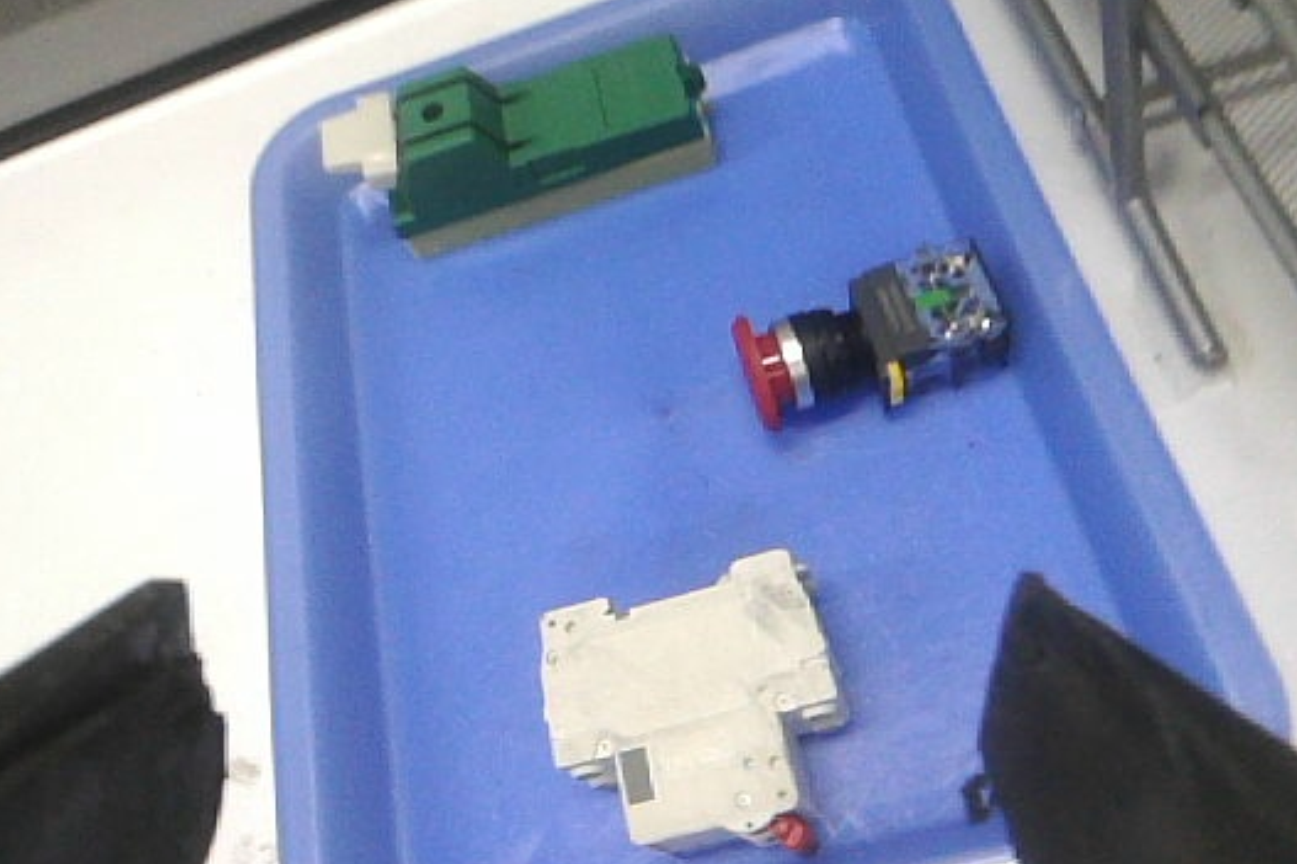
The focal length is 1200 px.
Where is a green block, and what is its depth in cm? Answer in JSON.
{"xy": [498, 158], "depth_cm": 41.3}
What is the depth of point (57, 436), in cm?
46.8
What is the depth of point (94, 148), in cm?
53.5
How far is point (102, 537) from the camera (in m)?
0.440
